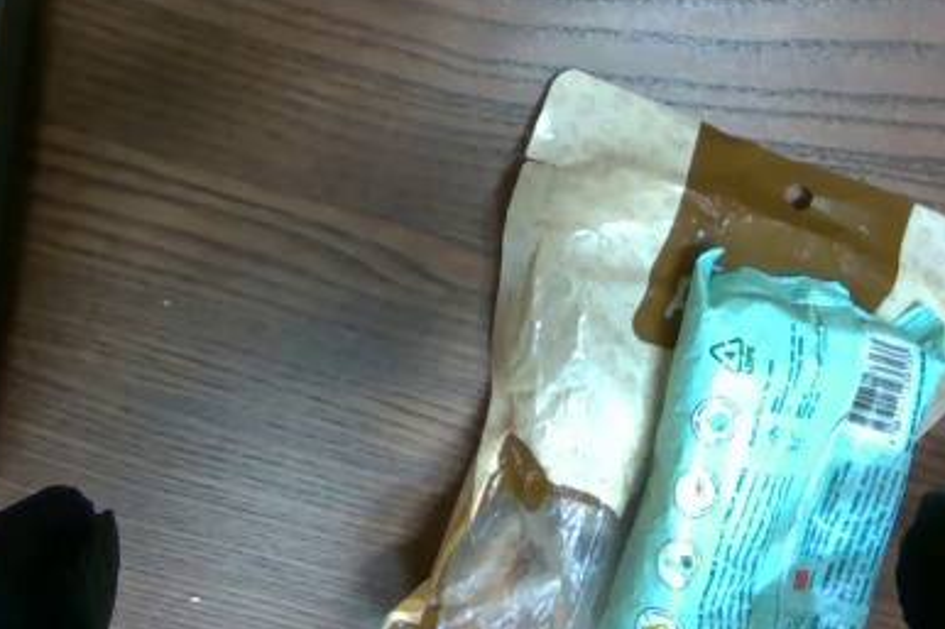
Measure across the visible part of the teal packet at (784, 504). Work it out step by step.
Physical size ≈ 6.6 cm
Opposite edges: (653, 469), (889, 532)
Size in pixels = √((889 − 653)² + (532 − 469)²) = 244 px
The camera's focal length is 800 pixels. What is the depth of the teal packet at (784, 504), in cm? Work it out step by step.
Distance from the camera = focal length × physical size ÷ size in pixels = 800 × 6.6 ÷ 244 = 21.6 cm
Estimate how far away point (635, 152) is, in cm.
21.6
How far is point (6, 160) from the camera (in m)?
0.219
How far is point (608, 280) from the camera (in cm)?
21.3
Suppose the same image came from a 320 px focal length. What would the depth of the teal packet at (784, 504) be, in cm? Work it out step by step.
Distance from the camera = focal length × physical size ÷ size in pixels = 320 × 6.6 ÷ 244 = 8.7 cm
